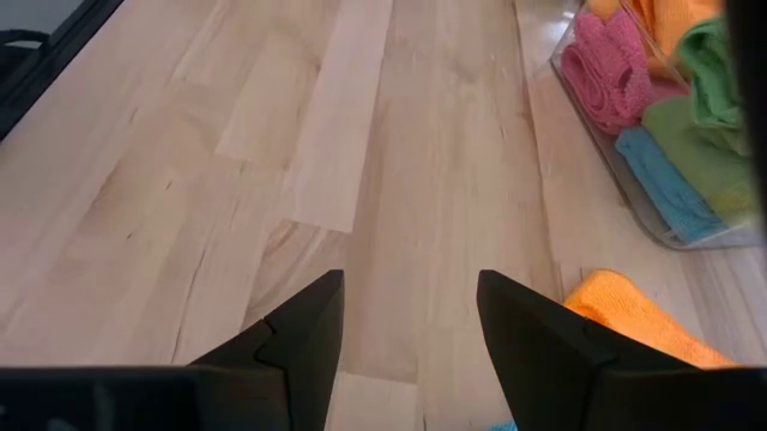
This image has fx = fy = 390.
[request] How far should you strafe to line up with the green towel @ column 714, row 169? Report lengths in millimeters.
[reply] 225 mm right.
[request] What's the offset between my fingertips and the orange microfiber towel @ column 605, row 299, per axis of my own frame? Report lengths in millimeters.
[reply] 130 mm right; 78 mm down; 115 mm forward.
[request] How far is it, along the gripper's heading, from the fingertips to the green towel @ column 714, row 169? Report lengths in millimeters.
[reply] 173 mm.
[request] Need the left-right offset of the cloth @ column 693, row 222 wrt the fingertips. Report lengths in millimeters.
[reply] 225 mm right.
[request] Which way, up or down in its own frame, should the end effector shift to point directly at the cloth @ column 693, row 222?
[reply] Down.
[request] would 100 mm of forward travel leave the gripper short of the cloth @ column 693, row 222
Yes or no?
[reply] Yes.
